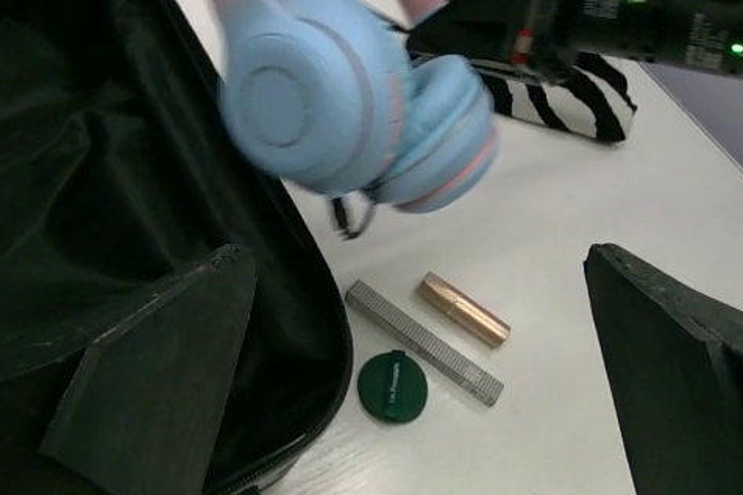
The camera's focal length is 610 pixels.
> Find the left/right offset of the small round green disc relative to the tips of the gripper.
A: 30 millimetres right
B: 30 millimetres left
B
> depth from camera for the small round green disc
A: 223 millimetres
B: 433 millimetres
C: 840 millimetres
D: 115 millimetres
B
